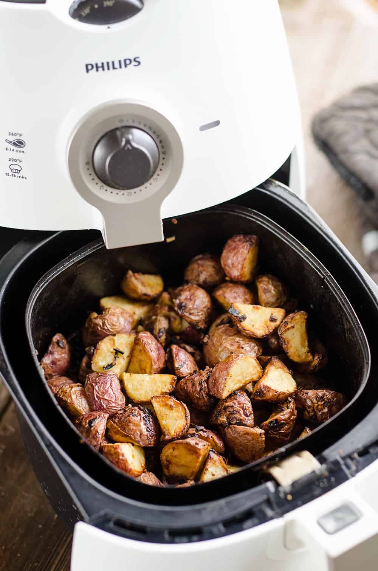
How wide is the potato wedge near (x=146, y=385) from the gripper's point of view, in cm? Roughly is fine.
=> 2cm or so.
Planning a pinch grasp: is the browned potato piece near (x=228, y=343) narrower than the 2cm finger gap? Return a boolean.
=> False
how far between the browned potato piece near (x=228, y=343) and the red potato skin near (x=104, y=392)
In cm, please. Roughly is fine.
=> Just about 11cm.
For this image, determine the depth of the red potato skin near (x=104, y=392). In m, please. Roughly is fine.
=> About 0.66m.
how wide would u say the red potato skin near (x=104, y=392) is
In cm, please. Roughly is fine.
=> That'd be about 3cm.
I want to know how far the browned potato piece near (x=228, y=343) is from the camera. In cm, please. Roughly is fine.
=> Estimated at 70cm.
